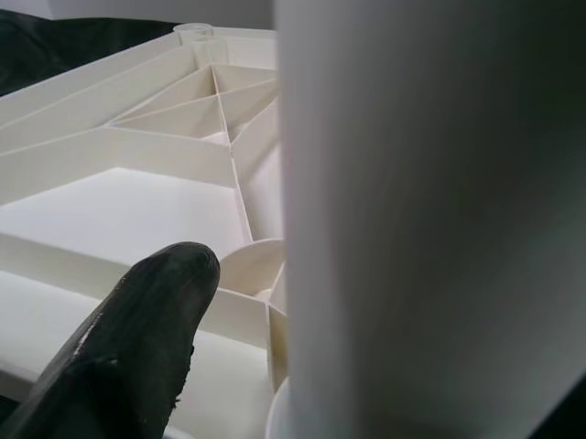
Pixel x=463, y=59 — depth? Give it in millimeters. No need to be exact. Answer in JSON.
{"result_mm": 76}
Need depth of pixel x=375, y=105 from the camera. Give it in millimeters. No need to be exact. Answer in JSON.
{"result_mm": 72}
How far back from the lens is pixel x=374, y=114? Give it in millimeters. No need to be exact. Answer in JSON.
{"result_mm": 72}
distance from camera to pixel x=536, y=32? Give it in millimeters. No need to be exact. Answer in JSON.
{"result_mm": 68}
How far is pixel x=463, y=59 away from pixel x=536, y=51? Give it in millimeters. No need to be exact. Answer in JSON.
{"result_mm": 12}
Please compute the straight-line distance between pixel x=536, y=32 and pixel x=374, y=114. Give it in millimeters. No need to be exact. Answer in JSON.
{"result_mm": 32}
Where along the depth axis is pixel x=363, y=178, counting from the camera? Give it in millimeters. No need to be exact. Answer in JSON.
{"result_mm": 78}
